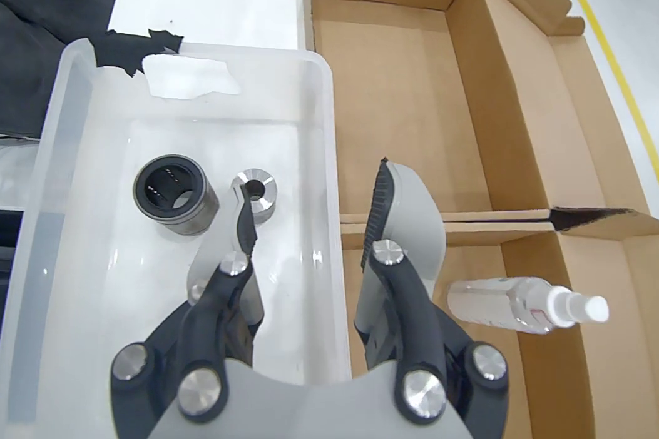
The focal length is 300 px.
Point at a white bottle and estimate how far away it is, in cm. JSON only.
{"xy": [531, 305], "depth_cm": 19.9}
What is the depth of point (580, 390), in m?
0.231
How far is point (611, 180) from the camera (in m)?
0.392
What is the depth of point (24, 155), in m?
0.488
